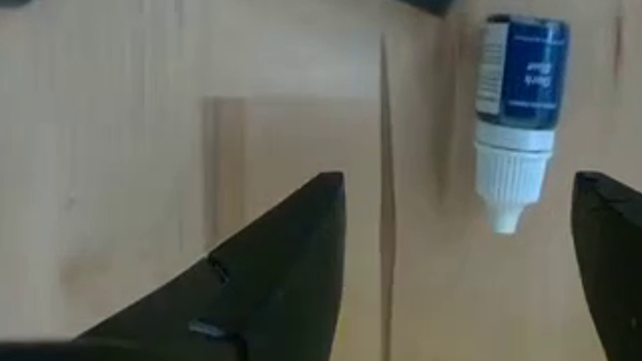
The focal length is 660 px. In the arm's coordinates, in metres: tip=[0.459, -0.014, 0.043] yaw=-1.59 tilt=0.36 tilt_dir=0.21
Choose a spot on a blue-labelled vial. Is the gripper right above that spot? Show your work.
Blue-labelled vial: at (518, 111)
Spot straight below the gripper: (471, 178)
Gap right in the image ≈ 0.010 m
Gap up in the image ≈ 0.015 m
Image right, in the arm's axes = (cos(yaw), sin(yaw)) = (cos(-1.59), sin(-1.59)) = (-0.019, -1.000)
Image up, in the arm's axes = (-sin(yaw), cos(yaw)) = (1.000, -0.019)
Move = gap right × image right + gap up × image up = 0.010 × (-0.019, -1.000) + 0.015 × (1.000, -0.019) = (0.015, -0.010) m
New position = tip + move = (0.459, -0.014) + (0.015, -0.010) = (0.474, -0.024) m
Distance to move = √(0.015² + (-0.010)²) = 0.018 m
Lined up (within 0.02 m)? 0.018 < 0.02, so yes
